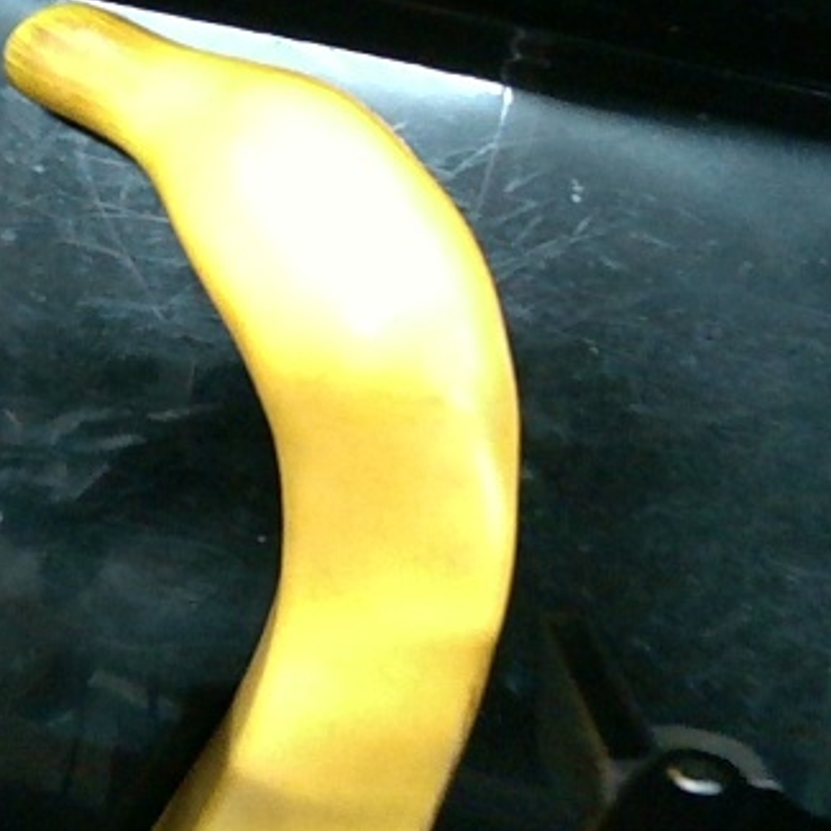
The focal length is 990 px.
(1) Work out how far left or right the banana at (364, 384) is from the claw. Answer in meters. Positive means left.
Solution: -0.016
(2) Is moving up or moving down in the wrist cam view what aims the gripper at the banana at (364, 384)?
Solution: up
